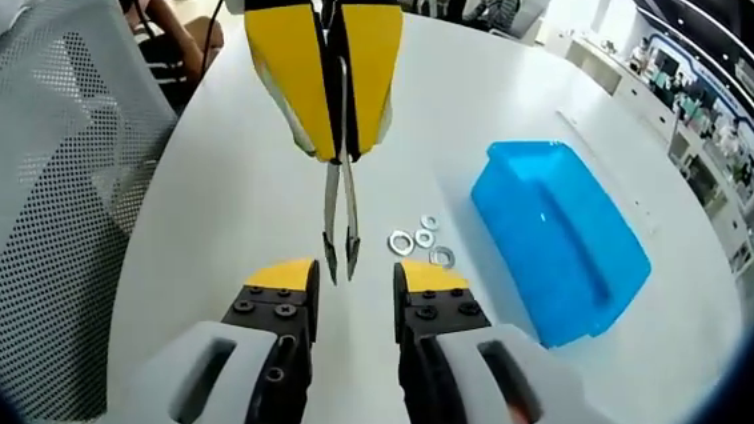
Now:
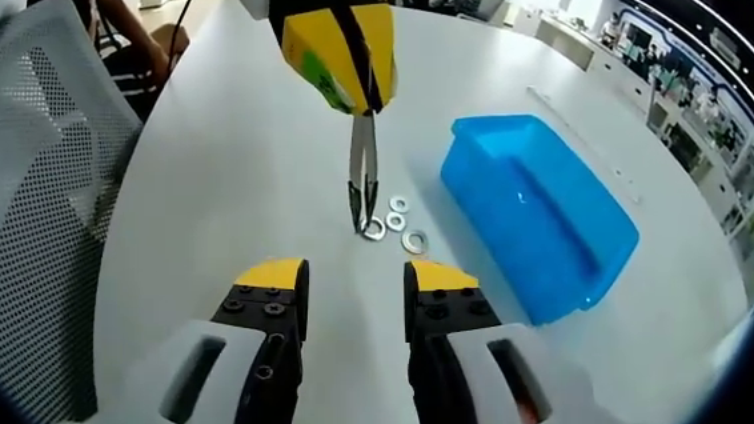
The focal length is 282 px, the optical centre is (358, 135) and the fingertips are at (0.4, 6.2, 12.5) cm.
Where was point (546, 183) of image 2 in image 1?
[568, 209]
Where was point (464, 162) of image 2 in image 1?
[494, 183]
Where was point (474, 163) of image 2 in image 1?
[504, 185]
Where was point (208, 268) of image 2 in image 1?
[229, 272]
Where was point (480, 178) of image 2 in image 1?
[507, 200]
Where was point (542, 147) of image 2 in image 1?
[567, 173]
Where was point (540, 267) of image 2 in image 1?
[555, 291]
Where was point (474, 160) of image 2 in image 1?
[504, 182]
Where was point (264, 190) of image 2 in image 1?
[294, 196]
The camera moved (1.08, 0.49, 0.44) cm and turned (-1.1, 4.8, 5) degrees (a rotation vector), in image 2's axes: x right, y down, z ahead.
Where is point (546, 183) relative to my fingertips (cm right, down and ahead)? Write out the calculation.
Same point in image 1: (568, 209)
Lens distortion: too large to triangulate
Depth ≈ 22.9 cm
Right of the camera ≈ 18.5 cm
Down from the camera ≈ 4.7 cm
Offset = (right, down, depth) - fingertips = (18.5, 4.7, 22.9) - (0.4, 6.2, 12.5) = (18.1, -1.5, 10.4) cm
If I closed now, would that point be between the fingertips? no
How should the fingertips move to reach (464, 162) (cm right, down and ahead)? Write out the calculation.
Same point in image 1: (494, 183)
Lens distortion: small
Without the rotation = (494, 183) rotated by (1.1, -4.8, -5) degrees = (469, 165)
Shift in x = 469 - 464 = 5 px, too small to triangulate
Depth ≈ 19.7 cm
Right of the camera ≈ 7.8 cm
Down from the camera ≈ 2.0 cm
Offset = (right, down, depth) - fingertips = (7.8, 2.0, 19.7) - (0.4, 6.2, 12.5) = (7.4, -4.2, 7.2) cm
If I closed now, would that point be between the fingertips? no
